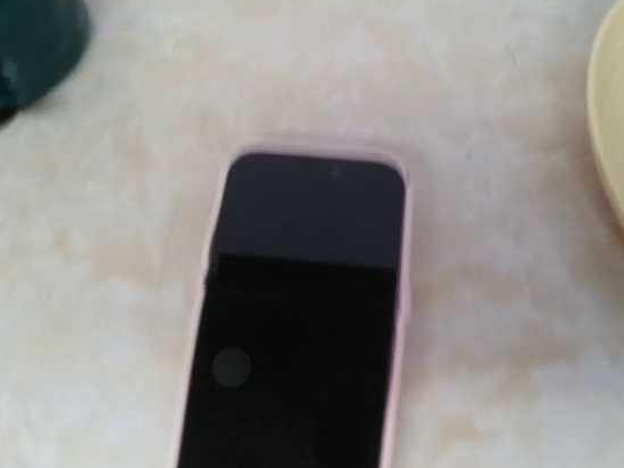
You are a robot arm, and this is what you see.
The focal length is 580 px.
For pixel 205,365 versus pixel 18,116, closer to the camera is pixel 205,365.
The image puts pixel 524,39 at a depth of 26.0 centimeters.
In this image, the depth of pixel 442,243 is roughly 22.7 centimeters.
The range from the camera to pixel 465,137 is 24.3 centimeters.
The depth at pixel 110,334 is 21.7 centimeters.
Pixel 614,103 is at a depth of 23.5 centimeters.
